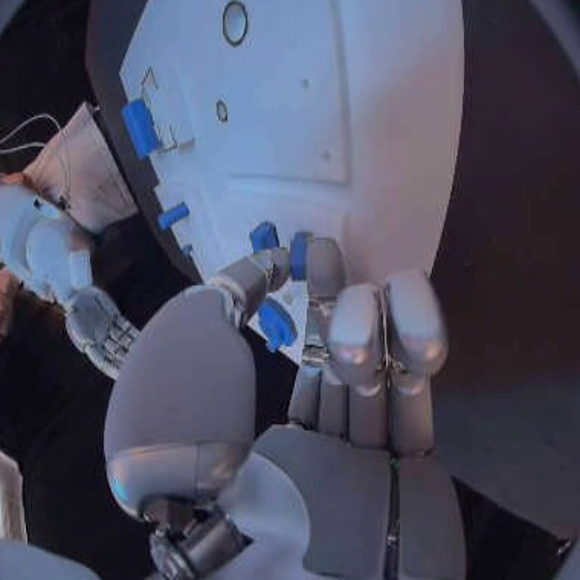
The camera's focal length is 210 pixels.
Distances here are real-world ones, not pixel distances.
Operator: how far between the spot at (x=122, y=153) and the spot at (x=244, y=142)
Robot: 50.3 centimetres
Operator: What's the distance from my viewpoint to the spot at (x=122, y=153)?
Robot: 37.1 centimetres
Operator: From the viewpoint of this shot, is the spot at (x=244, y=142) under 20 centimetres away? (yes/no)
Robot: yes
